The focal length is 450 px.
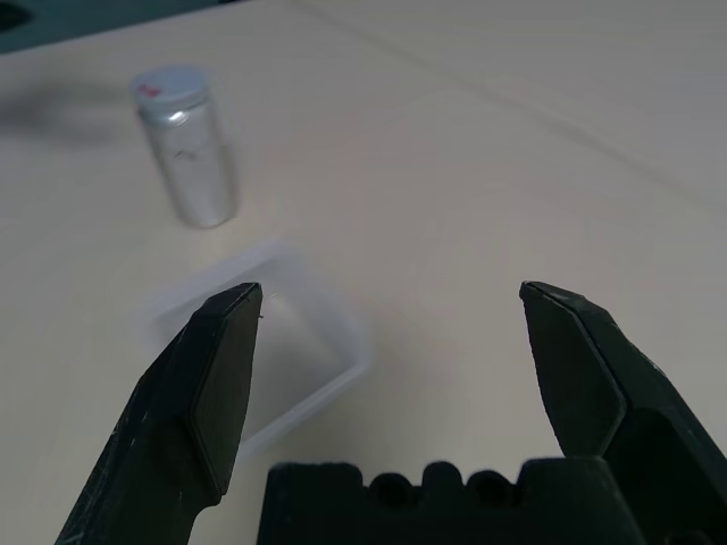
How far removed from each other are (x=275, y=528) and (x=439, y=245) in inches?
12.84

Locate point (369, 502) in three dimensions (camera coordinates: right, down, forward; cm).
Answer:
(0.2, 3.0, 5.8)

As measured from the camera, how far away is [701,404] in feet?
0.884

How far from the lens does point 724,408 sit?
0.268m

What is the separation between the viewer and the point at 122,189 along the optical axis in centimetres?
42.2

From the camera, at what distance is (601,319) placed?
95 mm

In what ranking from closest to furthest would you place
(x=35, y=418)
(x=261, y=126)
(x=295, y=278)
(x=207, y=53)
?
(x=35, y=418), (x=295, y=278), (x=261, y=126), (x=207, y=53)

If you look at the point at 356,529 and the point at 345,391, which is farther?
the point at 345,391

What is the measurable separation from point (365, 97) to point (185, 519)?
54.0 cm

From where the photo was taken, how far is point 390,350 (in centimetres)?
29.8

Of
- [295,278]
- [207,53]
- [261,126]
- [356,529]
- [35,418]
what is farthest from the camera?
[207,53]

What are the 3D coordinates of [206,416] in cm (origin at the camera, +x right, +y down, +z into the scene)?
(-2.8, 2.7, 8.4)

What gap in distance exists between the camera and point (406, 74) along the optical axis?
1.974 feet

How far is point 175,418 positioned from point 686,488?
0.082m

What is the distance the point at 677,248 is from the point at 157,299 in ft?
1.354

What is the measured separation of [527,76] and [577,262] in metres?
0.351

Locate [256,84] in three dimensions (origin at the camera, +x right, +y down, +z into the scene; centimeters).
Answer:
(-13.0, -24.3, 58.1)

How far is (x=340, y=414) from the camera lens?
0.873 ft

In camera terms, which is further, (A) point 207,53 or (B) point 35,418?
(A) point 207,53

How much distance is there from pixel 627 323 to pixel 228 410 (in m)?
0.307

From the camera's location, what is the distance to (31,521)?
223 mm

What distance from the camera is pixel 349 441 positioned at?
255 millimetres

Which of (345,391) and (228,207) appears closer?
(345,391)
